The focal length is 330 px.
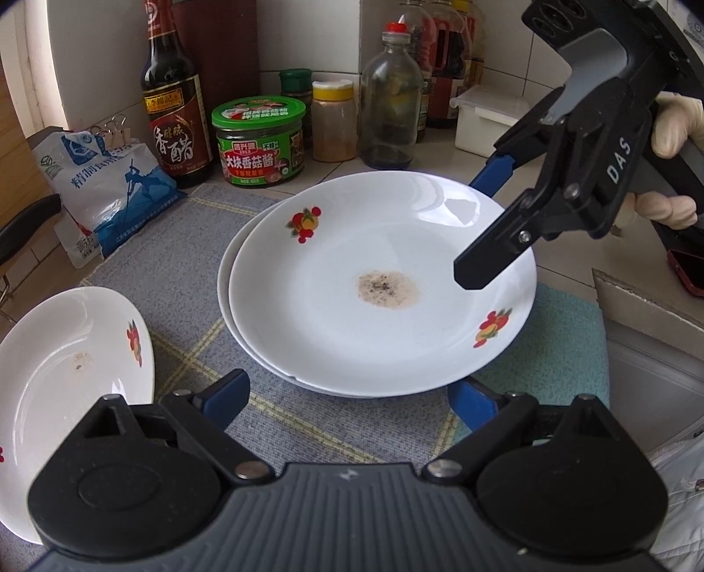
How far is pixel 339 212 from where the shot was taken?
0.231 m

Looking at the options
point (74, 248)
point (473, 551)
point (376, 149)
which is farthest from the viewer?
point (376, 149)

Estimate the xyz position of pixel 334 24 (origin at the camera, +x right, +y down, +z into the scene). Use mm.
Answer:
(-18, -328, 296)

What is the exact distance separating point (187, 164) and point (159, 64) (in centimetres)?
12.5

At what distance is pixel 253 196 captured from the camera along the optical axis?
31.6 cm

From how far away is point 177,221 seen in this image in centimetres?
28.8

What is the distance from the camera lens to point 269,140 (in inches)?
11.57

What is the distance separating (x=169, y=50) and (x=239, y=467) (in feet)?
1.233

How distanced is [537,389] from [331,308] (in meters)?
0.140

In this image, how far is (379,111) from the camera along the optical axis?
0.313 m

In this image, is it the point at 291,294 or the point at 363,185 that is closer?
the point at 291,294

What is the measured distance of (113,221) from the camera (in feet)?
0.814

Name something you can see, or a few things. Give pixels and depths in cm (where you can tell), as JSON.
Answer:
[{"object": "vinegar bottle", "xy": [169, 110], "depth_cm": 26.5}, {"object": "brown stain", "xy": [383, 285], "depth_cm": 20.2}, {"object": "spice jar", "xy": [334, 121], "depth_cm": 34.0}, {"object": "glass bottle", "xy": [390, 101]}, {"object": "salt bag", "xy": [111, 184], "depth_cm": 24.5}, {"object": "green-lidded jar", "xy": [259, 141], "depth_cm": 29.2}]

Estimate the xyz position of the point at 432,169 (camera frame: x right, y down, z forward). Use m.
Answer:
(0.103, -0.155, 0.372)

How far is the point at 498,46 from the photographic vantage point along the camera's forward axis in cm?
52.3

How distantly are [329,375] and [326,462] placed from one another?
0.047 meters

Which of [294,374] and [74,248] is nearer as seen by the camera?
[294,374]

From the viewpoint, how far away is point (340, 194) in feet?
0.760
